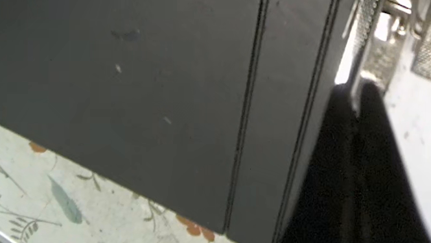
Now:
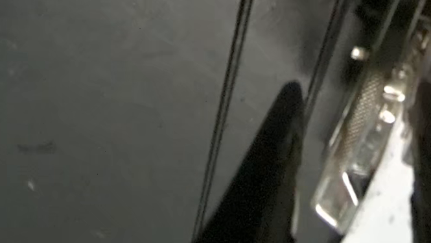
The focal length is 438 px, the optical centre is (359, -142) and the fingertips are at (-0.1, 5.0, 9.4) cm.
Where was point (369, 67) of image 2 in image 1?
out of view
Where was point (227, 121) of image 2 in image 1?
[266, 23]
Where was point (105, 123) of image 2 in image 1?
[173, 17]
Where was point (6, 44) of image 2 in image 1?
out of view
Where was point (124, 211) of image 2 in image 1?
[188, 100]
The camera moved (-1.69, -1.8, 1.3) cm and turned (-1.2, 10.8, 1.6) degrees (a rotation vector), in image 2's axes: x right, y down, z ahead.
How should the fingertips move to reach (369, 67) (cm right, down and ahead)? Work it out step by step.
In image 1: out of view, so can't triangulate
Estimated depth ~ 9.6 cm
Right of the camera ~ 0.2 cm
Down from the camera ~ 4.3 cm
From the fingertips = (right, down, depth) - fingertips = (0.2, 4.3, 9.6) - (-0.1, 5.0, 9.4) = (0.3, -0.7, 0.2) cm
Is that point where the fingertips would close? yes
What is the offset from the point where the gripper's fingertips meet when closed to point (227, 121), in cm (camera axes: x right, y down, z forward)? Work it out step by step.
In image 1: (266, 23)
Lens distortion: small
Corrected for the turn = (266, 23) rotated by (1.2, -10.8, -1.6) degrees = (181, 26)
Disparity in y = 26 - 121 = -95 px
Pixels from centre = 26 - (-142) = 168 px
Depth = (focal length * move down - pixels from centre * move ahead) / disparity = (438 * (-1.8) - 168 * 1.3) / (-95) = (-788.4 - 218.4) / (-95) = -1006.8 / (-95) = 10.6 cm
Right of the camera ~ -3.2 cm
Down from the camera ~ 6.0 cm
From the fingertips = (right, down, depth) - fingertips = (-3.2, 6.0, 10.6) - (-0.1, 5.0, 9.4) = (-3.1, 1.0, 1.2) cm
Is that point where the fingertips would close? maybe
